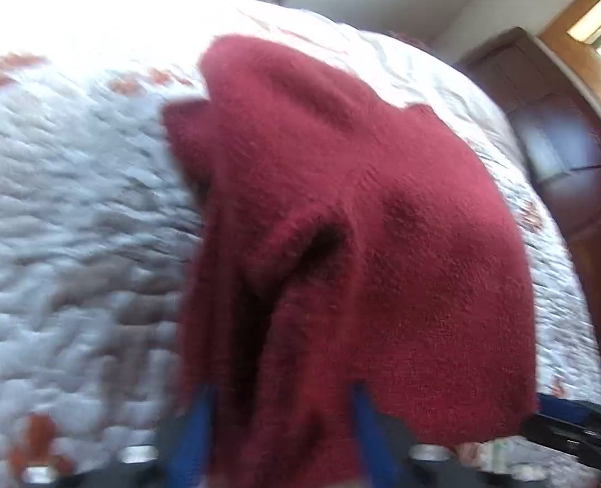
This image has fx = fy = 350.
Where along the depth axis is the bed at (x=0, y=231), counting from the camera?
17.0 cm.
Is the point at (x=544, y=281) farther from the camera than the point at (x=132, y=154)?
Yes.
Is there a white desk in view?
No.
